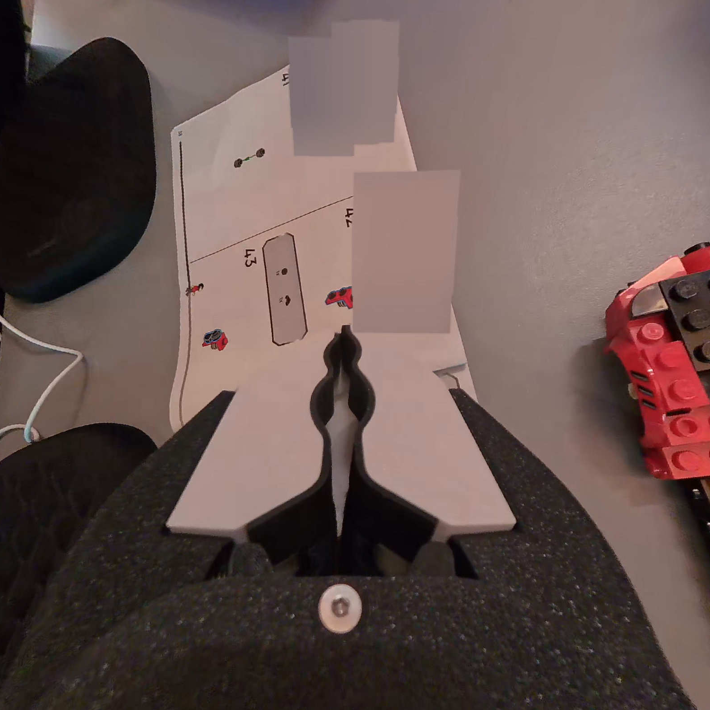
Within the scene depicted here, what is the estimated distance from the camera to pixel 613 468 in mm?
110

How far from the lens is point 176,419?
0.166 meters

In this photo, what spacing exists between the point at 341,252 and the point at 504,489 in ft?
0.390

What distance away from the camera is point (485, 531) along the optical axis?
6.4 centimetres

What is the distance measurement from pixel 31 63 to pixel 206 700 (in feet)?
1.590

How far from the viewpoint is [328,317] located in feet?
0.501

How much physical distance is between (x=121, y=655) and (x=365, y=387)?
6.8 cm

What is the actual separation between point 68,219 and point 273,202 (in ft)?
0.412

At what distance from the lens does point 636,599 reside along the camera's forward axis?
0.055m

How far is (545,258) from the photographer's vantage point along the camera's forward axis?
13.2 centimetres

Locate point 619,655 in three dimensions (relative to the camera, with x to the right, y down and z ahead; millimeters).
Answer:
(35, 40, 49)

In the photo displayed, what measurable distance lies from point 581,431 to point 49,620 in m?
0.132

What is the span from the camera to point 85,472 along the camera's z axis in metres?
0.154

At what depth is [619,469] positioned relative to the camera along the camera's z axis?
10.9 cm

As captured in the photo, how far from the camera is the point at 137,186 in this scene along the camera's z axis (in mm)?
206

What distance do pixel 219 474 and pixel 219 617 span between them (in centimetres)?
2.8

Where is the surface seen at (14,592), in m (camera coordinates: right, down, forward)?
(-0.143, 0.100, 0.148)

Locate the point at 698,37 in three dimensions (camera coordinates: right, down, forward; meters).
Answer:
(0.123, -0.114, 0.134)
